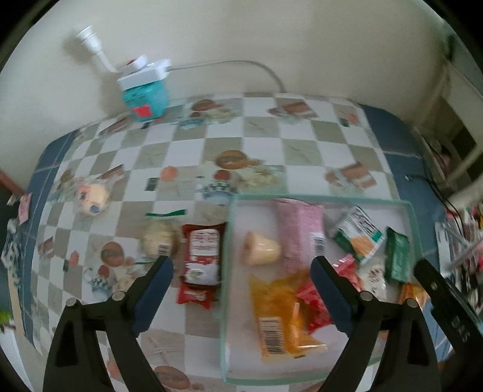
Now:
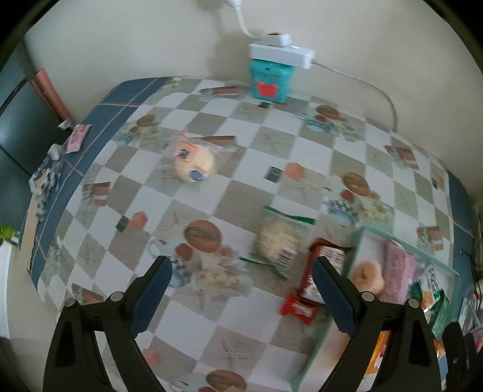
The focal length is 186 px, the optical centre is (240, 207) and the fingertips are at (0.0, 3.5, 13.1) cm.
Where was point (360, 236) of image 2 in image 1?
[231, 209]
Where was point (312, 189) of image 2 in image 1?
[185, 183]
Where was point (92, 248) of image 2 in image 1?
[55, 293]
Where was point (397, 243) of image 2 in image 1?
[288, 200]
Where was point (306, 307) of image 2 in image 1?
[196, 292]
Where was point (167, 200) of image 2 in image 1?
[87, 235]
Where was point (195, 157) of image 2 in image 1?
[90, 195]
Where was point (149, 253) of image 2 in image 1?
[85, 280]
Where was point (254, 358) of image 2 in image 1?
[180, 350]
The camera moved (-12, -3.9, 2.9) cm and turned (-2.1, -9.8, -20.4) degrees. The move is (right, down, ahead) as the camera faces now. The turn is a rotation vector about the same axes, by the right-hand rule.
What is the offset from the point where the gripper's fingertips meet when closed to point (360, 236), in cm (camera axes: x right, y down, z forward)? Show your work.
In image 1: (231, 209)
Lens distortion: too large to triangulate
Estimated depth: about 19.2 cm
Right of the camera: about 14.7 cm
Down from the camera: about 3.6 cm
Offset = (right, down, depth) - fingertips = (14.7, 3.6, 19.2) - (0.0, 3.5, 13.1) = (14.7, 0.1, 6.1) cm
Between the fingers? no
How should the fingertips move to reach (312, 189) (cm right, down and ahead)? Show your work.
In image 1: (185, 183)
Lens distortion: too large to triangulate
Estimated depth: about 25.0 cm
Right of the camera: about 10.3 cm
Down from the camera: about -2.5 cm
Offset = (right, down, depth) - fingertips = (10.3, -2.5, 25.0) - (0.0, 3.5, 13.1) = (10.3, -6.0, 11.9) cm
Between the fingers? no
